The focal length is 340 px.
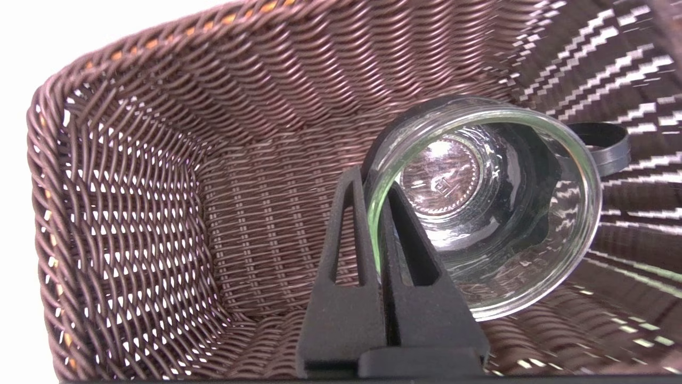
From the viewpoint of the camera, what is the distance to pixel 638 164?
0.16m

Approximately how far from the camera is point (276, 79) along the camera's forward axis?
199 mm

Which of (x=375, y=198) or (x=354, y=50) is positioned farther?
(x=354, y=50)

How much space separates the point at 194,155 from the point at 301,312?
13.5cm

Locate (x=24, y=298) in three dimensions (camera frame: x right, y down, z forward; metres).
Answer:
(-0.265, 0.088, 0.285)

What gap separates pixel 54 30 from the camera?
319 millimetres

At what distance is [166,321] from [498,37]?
26.1 centimetres

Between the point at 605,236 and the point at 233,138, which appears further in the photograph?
the point at 233,138

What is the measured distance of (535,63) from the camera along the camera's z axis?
203 mm

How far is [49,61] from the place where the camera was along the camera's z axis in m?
0.31

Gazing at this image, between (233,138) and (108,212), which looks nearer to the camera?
(108,212)

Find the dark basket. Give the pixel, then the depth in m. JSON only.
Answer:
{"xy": [122, 240], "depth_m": 0.190}

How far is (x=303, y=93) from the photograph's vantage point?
0.22m

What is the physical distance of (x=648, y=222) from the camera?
0.16 m

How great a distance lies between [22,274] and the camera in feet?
0.95

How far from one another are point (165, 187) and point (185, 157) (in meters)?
0.03

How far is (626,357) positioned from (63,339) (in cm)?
24.5

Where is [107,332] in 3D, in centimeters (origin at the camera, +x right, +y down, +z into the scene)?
(-11.7, 6.9, 17.0)
